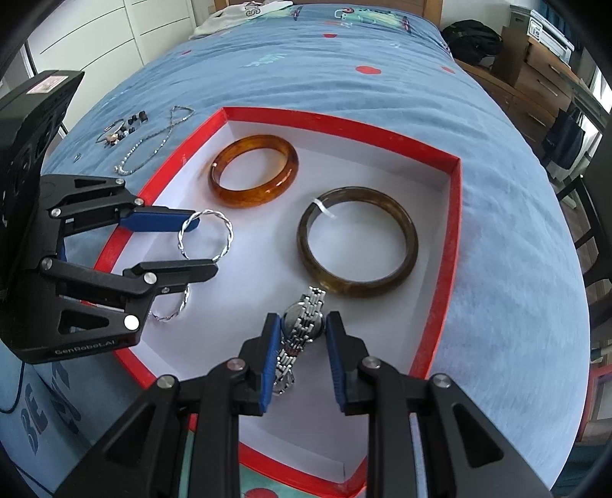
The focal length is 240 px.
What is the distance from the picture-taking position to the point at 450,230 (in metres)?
0.112

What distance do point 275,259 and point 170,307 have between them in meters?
0.078

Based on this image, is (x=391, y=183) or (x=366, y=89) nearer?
(x=391, y=183)

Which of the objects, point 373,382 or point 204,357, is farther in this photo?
point 204,357

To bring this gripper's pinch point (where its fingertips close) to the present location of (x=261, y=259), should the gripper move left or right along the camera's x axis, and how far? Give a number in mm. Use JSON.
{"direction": "left", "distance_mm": 26}

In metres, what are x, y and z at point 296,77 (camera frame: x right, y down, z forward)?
(-0.010, -0.262, 0.267)

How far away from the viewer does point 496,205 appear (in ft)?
0.464

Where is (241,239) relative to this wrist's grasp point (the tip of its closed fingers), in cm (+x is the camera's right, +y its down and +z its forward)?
(-4.2, -4.9, 2.1)

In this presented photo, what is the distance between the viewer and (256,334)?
123 millimetres

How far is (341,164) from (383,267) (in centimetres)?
8.8

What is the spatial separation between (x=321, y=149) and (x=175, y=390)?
0.182m

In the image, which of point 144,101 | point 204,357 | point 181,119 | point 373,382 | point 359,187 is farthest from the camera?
point 144,101

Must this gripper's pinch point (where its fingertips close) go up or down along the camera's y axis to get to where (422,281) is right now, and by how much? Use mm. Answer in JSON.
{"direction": "up", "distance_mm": 22}

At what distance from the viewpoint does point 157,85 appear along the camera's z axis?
0.344 metres

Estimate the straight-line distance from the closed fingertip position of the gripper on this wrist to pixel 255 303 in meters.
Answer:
0.030

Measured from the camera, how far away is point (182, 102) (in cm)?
25.8

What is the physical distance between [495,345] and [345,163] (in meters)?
0.166

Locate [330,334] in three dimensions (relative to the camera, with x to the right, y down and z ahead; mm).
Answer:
(12, 34, 100)

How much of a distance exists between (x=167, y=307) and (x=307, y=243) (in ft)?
0.330

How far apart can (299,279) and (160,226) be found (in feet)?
0.336

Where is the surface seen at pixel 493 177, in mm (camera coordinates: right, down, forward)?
(179, -75, 156)

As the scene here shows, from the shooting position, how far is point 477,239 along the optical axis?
130 mm

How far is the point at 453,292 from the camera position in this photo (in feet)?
0.385

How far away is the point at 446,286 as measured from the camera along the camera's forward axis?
0.308 feet

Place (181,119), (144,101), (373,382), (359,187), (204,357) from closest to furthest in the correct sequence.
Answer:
(373,382) < (204,357) < (359,187) < (181,119) < (144,101)

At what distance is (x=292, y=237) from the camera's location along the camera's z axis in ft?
0.485

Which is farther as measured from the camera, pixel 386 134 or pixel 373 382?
pixel 386 134
